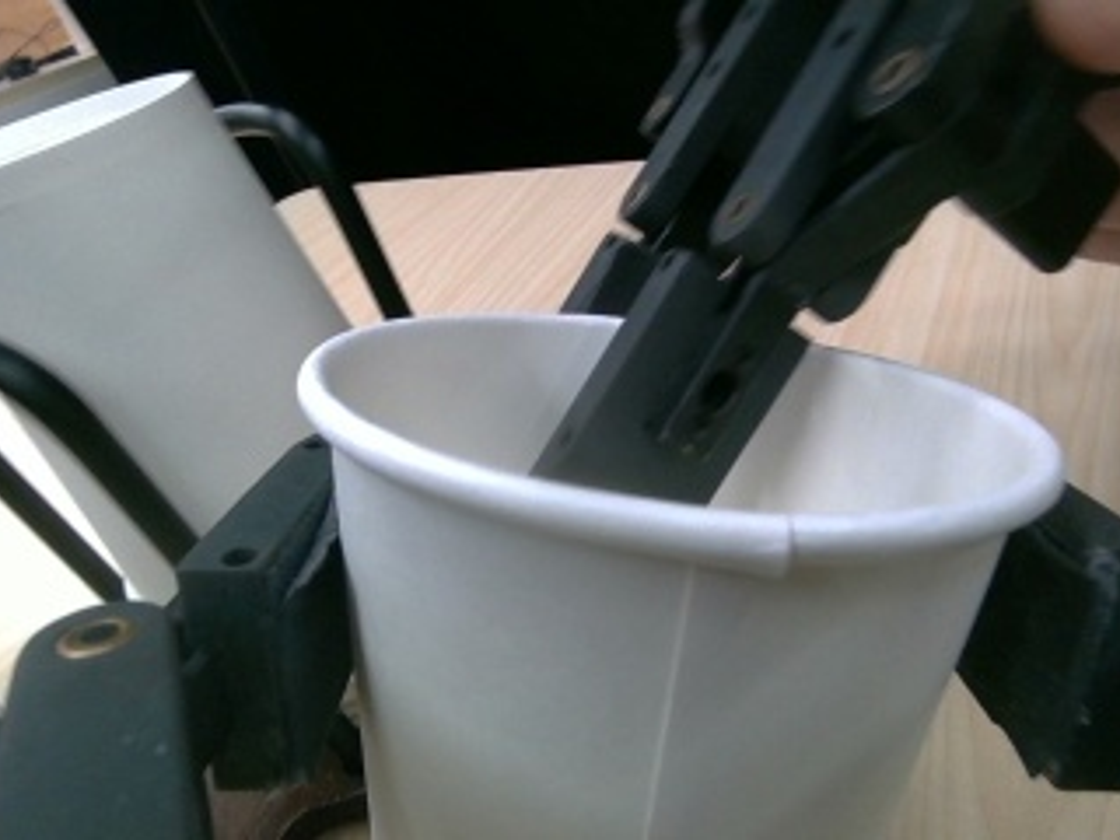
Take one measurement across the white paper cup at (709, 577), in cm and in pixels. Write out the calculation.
Real size ≈ 5.3 cm
Opposite edges: (351, 577), (988, 577)
Size in the image = 988 - 351 = 637 px
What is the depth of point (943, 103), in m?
0.081
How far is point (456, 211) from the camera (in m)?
0.473
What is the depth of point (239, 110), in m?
0.155
